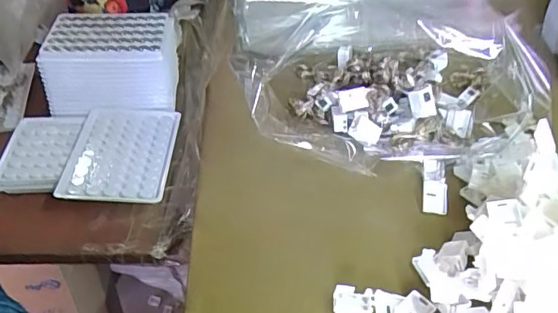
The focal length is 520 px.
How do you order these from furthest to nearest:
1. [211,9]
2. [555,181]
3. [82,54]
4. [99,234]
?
[211,9] → [82,54] → [99,234] → [555,181]

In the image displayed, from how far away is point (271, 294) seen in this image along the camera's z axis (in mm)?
370

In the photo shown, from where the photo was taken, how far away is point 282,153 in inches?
18.93

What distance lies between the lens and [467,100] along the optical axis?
0.516 metres

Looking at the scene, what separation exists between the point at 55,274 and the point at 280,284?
0.307m

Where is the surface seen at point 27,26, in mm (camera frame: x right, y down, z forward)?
(-314, -162, 646)

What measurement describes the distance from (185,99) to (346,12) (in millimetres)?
214

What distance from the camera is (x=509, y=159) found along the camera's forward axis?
1.398 feet

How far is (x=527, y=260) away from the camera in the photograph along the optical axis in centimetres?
31.5

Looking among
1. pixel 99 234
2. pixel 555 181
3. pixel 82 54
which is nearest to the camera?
pixel 555 181

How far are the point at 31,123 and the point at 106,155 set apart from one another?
9.4cm

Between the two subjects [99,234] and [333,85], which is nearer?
[99,234]

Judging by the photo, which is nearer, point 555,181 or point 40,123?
point 555,181

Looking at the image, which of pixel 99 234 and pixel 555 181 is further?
pixel 99 234

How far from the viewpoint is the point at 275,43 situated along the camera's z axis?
563mm

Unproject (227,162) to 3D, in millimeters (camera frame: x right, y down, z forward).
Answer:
(-47, 6, 478)

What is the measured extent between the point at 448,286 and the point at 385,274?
0.054 m

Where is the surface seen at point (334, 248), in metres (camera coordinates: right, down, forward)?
(0.043, 0.070, 0.395)

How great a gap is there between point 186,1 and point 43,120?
0.291 meters

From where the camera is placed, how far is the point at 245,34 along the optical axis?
2.016ft

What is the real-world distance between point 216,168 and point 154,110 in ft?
0.380

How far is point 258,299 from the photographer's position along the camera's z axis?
368 millimetres

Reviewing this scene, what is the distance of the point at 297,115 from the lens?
50.8 centimetres
